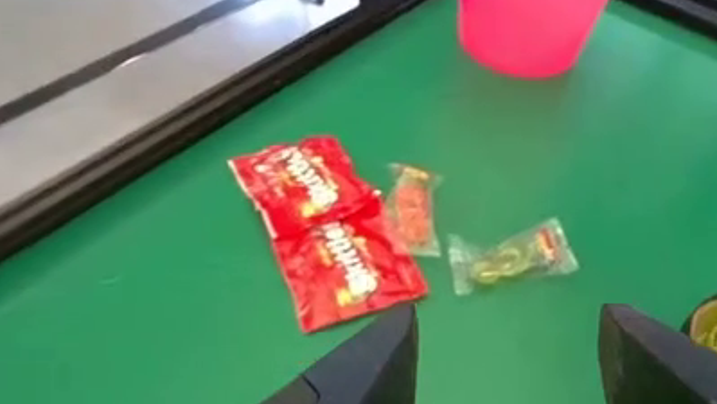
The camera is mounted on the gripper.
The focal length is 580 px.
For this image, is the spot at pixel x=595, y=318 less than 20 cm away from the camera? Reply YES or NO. NO
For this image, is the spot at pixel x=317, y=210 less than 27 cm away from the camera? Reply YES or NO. NO
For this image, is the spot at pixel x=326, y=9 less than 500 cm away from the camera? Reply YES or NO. YES
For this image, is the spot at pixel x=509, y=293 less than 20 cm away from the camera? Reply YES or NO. NO
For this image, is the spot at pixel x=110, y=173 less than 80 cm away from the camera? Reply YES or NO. YES
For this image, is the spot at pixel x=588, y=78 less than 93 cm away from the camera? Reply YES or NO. YES
